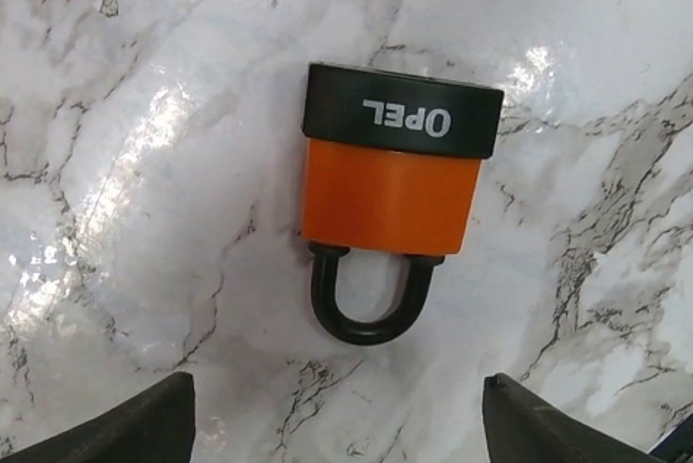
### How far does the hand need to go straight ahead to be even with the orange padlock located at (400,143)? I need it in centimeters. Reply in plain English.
Counting only the direction the gripper points, the orange padlock located at (400,143) is ahead of the jaw tips by 3.4 centimeters.

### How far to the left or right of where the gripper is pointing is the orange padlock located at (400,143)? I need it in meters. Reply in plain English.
The side offset from the fingertips to the orange padlock located at (400,143) works out to 0.015 meters right.

